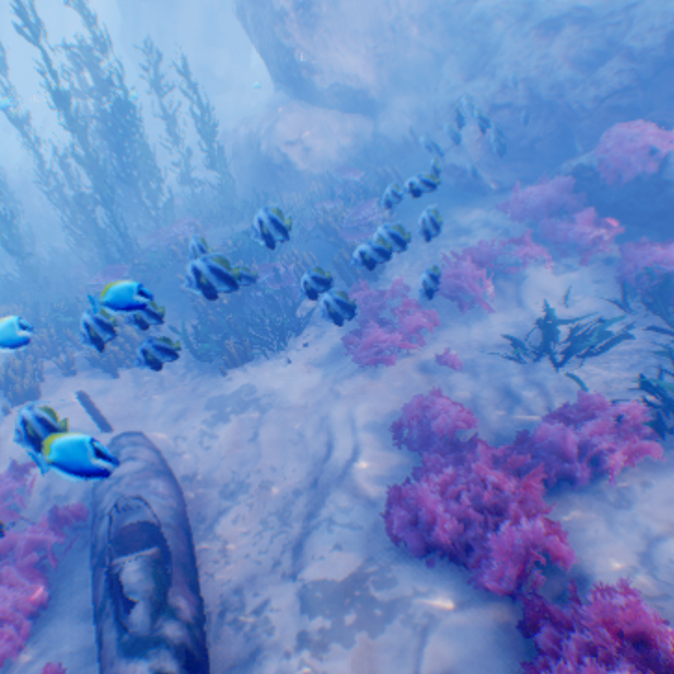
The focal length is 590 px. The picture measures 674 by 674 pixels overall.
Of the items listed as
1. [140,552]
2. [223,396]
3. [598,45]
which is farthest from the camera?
[598,45]

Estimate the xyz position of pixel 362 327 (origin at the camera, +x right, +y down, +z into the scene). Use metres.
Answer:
(0.44, -0.16, 11.21)

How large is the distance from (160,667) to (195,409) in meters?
6.26

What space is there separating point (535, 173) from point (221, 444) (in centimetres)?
999

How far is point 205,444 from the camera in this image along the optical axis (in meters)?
9.86

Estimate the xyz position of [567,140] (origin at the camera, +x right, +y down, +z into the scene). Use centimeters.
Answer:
(525, -454, 1436)

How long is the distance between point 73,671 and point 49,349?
28.7 feet

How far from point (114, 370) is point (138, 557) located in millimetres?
6944

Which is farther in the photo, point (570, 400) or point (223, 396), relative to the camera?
point (223, 396)

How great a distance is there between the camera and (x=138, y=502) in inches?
305

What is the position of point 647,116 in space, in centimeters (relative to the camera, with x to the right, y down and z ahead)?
(629, -453, 1291)

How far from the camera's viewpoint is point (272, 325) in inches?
480

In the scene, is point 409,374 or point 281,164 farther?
point 281,164

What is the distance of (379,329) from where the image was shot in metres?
10.8

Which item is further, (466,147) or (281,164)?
(281,164)

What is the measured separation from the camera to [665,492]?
275 inches

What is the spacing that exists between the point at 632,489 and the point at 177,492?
6.02 metres

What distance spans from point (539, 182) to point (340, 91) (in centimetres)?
785

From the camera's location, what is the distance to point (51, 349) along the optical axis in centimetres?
1325

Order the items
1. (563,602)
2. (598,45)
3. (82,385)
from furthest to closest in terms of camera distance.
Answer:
(598,45)
(82,385)
(563,602)

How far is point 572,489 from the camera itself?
727 cm

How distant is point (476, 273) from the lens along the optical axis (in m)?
11.4

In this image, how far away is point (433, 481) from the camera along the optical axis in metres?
6.99
